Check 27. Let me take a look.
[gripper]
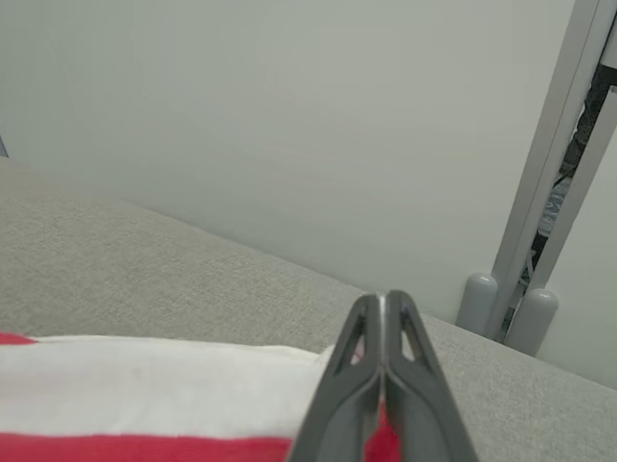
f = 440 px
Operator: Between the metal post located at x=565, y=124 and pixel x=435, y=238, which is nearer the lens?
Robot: metal post located at x=565, y=124
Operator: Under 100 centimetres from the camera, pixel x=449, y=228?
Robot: yep
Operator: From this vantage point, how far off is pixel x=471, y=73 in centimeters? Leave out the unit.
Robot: 42.4
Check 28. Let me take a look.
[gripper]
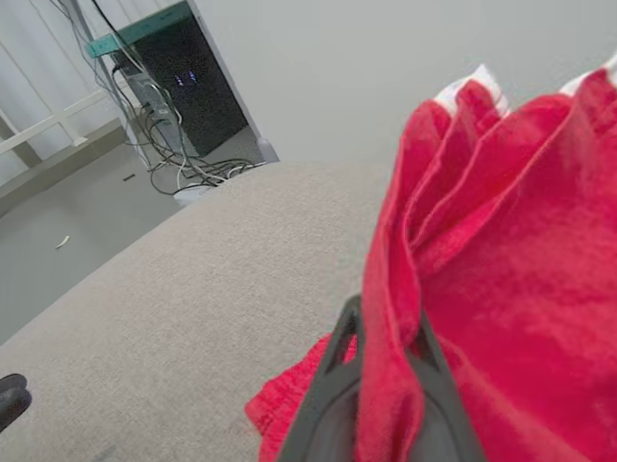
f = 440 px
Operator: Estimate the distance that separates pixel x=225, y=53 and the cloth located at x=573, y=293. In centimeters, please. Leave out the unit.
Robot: 93.3
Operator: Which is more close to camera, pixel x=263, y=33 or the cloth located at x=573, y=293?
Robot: cloth located at x=573, y=293
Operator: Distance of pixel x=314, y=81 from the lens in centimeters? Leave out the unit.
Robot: 82.2
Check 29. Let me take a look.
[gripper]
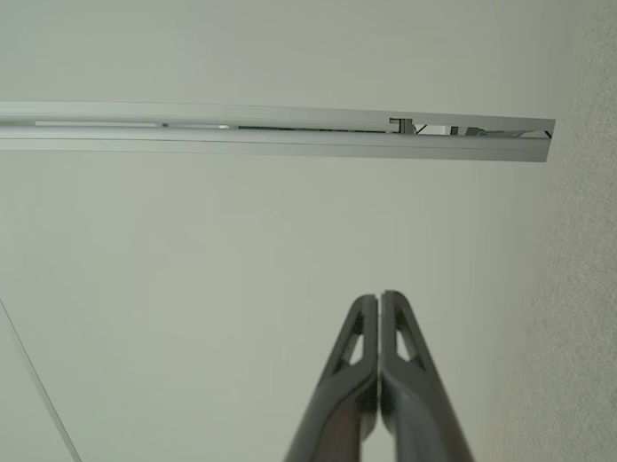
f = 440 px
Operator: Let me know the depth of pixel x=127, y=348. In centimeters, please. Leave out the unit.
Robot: 86.1
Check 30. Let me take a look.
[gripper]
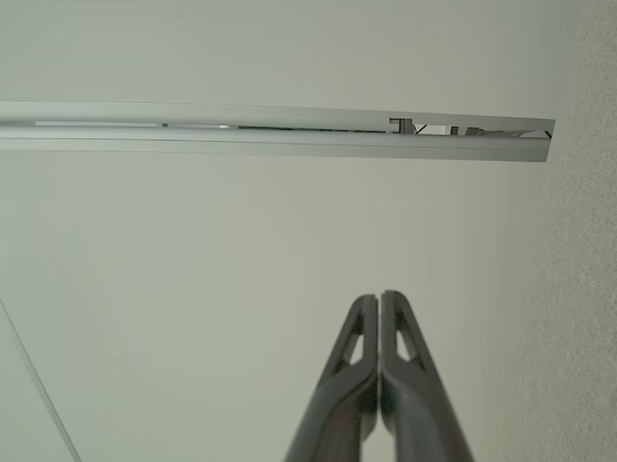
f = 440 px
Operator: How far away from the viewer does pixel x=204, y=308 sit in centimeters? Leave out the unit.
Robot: 81.3
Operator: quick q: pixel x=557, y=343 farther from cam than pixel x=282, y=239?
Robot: nope
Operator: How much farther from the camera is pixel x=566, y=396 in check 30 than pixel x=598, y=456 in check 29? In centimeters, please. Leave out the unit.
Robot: 5.2
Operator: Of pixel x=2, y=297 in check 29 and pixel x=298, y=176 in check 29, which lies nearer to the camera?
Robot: pixel x=298, y=176 in check 29
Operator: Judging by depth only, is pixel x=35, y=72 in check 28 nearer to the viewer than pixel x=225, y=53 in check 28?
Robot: nope
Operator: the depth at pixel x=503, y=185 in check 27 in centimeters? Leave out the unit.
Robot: 44.9
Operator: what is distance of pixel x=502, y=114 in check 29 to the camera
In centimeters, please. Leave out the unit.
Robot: 63.4
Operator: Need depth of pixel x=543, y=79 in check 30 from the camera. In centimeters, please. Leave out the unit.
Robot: 60.3
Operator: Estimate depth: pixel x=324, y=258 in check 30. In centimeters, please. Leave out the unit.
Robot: 75.8
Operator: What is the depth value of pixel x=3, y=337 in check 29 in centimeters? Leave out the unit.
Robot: 85.8
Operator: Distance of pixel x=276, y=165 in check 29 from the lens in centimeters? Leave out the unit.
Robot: 71.1
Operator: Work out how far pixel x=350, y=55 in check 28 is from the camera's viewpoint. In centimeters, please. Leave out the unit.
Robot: 72.6
